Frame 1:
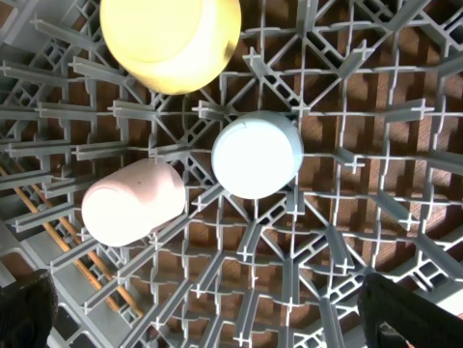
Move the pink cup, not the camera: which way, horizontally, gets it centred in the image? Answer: Right.
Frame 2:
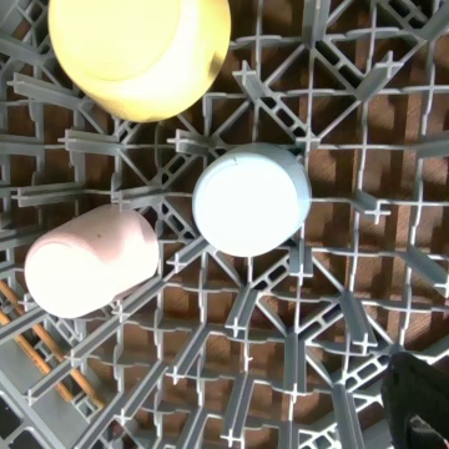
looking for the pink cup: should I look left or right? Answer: Left.
